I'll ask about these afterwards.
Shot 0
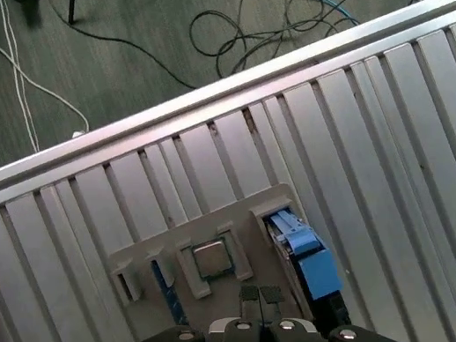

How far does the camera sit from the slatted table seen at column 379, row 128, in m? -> ~0.376 metres
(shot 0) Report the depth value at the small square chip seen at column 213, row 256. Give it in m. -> ~0.356 metres
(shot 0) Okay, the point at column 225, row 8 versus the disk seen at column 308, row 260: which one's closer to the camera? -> the disk seen at column 308, row 260
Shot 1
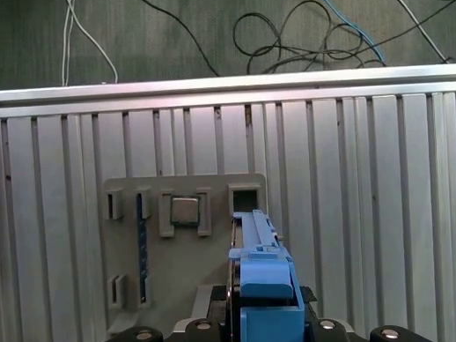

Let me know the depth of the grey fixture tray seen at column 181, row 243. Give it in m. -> ~0.452 metres
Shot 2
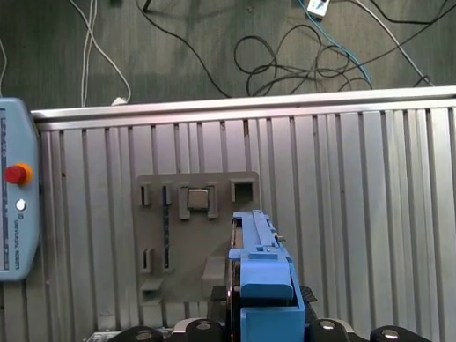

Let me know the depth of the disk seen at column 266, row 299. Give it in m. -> ~0.121 metres
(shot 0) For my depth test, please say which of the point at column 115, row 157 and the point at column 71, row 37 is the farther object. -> the point at column 71, row 37
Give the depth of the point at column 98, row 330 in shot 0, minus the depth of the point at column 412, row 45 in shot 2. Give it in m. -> -1.062 metres
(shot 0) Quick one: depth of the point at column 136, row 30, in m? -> ~1.208 metres
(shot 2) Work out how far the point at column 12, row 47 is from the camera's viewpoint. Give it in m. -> ~1.474 metres
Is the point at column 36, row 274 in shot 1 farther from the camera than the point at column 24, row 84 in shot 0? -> no
